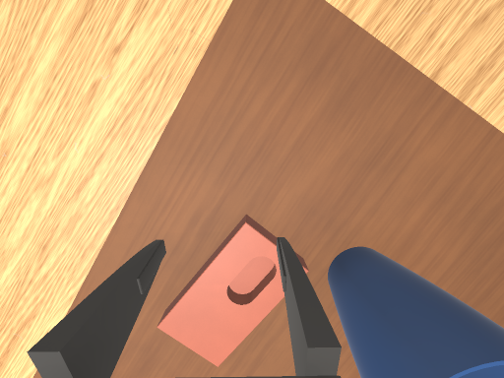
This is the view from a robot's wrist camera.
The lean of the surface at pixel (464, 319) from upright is 4°.
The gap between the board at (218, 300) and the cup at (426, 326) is 2 cm.
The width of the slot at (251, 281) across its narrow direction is 2 cm.
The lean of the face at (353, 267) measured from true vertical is 8°.
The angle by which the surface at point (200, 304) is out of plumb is 90°.
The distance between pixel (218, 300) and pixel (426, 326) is 13 cm.
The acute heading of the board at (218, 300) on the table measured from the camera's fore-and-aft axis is 41°.
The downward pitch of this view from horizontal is 79°.
